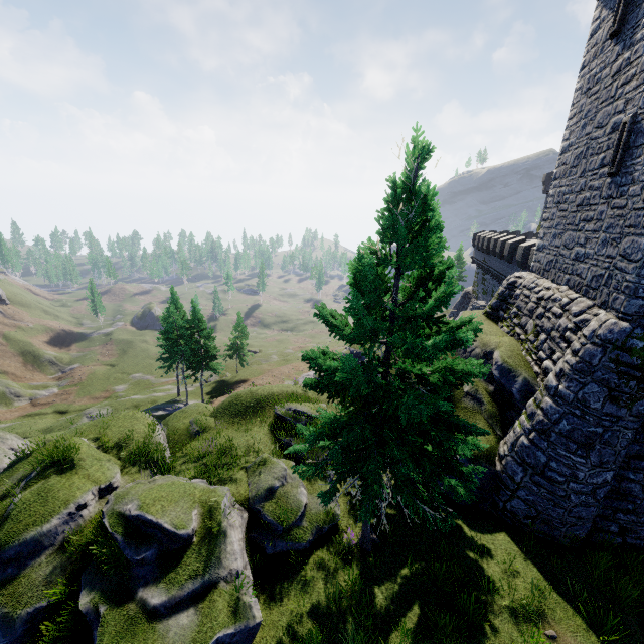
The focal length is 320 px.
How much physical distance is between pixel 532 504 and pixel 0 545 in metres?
16.9

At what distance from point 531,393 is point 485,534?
5.70 m

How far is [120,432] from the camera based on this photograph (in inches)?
608

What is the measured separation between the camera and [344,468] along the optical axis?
833cm

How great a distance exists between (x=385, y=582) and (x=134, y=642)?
690cm

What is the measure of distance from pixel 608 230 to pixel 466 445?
1081cm

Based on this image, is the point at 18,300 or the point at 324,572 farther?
the point at 18,300

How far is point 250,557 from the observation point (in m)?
10.9

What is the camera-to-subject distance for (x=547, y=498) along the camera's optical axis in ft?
36.9

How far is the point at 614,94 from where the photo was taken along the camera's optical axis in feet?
42.1

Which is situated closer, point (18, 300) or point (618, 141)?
point (618, 141)

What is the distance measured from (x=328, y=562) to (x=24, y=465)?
12.6 metres

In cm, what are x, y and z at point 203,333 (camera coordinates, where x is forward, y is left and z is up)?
(3891, 1429, -140)

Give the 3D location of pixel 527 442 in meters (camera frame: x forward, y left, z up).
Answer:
(11.86, -7.58, -4.43)

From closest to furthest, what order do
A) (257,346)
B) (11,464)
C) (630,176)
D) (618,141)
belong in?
(630,176) < (618,141) < (11,464) < (257,346)

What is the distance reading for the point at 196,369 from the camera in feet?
126

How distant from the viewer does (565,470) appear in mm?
10953

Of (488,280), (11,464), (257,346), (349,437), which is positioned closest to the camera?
(349,437)

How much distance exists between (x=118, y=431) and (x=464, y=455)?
51.0 ft

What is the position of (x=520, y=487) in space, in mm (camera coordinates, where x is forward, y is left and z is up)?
(11805, -7286, -6068)

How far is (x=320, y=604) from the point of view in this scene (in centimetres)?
952

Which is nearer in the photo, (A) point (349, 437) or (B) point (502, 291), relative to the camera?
(A) point (349, 437)

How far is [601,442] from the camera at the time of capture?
34.4 ft
